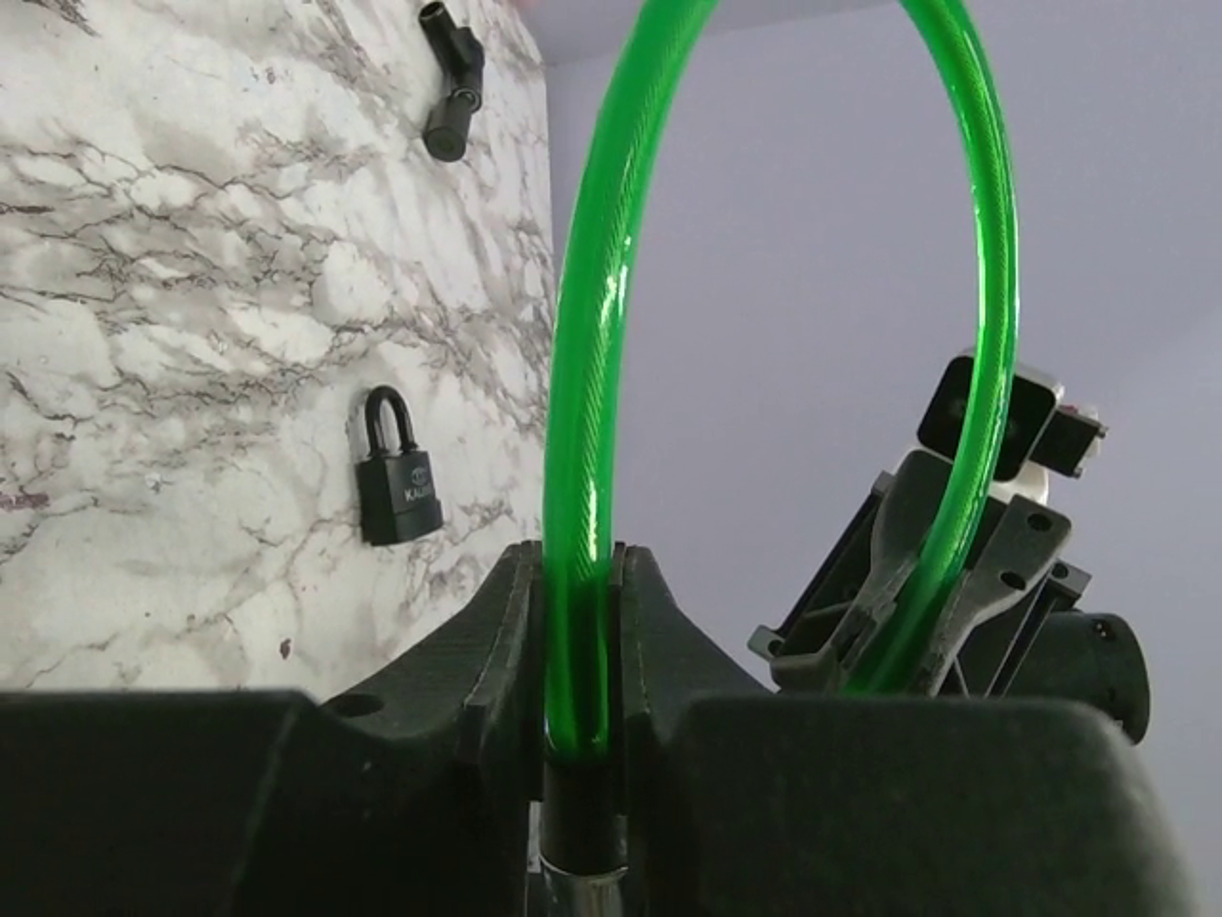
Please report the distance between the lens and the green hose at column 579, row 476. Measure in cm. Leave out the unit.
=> 11.9
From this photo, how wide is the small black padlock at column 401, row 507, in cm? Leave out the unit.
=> 4.1
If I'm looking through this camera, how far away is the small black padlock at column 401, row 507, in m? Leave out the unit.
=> 0.414
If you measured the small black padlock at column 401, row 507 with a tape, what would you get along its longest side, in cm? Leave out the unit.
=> 9.1
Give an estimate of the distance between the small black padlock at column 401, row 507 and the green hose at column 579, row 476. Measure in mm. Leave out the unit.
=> 316
